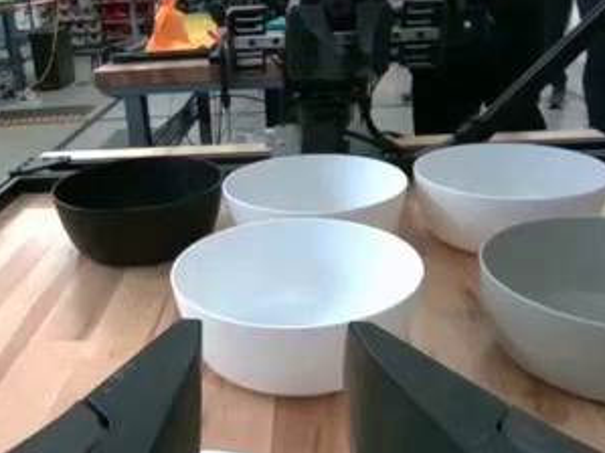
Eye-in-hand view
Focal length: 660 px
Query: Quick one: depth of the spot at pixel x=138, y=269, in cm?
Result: approximately 55.8 cm
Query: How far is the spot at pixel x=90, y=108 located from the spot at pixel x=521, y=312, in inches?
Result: approximately 209.3 in
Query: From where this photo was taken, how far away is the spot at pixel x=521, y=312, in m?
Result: approximately 0.378 m
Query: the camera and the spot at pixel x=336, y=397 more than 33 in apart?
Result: no
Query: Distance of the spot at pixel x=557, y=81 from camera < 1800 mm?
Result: yes
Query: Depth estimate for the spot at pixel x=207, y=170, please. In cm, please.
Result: approximately 65.6 cm
